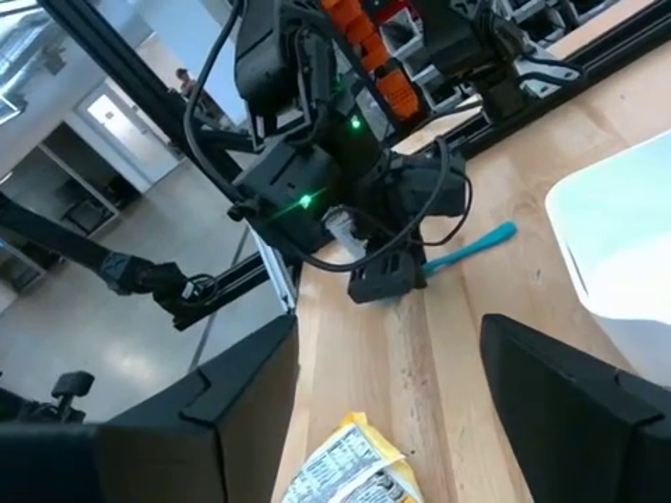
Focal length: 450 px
[INFO] estimated depth of the point at (129,63): 54.3cm
[INFO] less depth (the point at (10,161) vs the point at (522,253)): the point at (522,253)
[INFO] the point at (565,295) camera depth: 35.3cm
